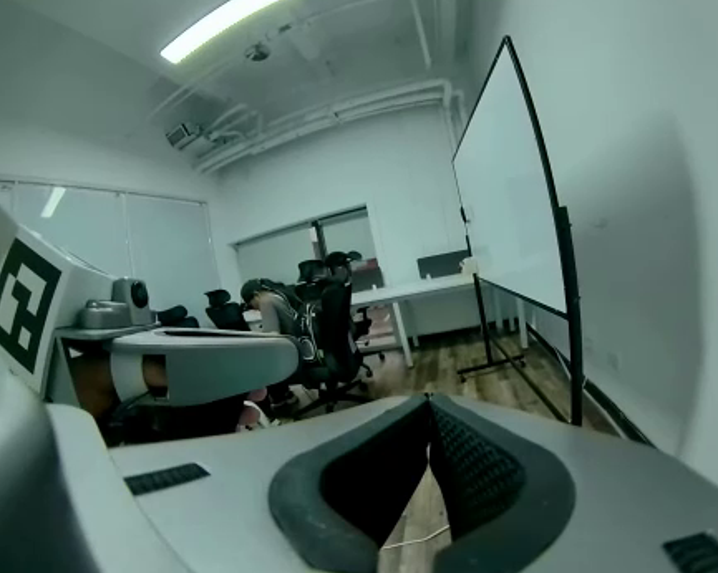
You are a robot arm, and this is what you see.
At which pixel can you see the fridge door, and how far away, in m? I don't see any fridge door in this image.
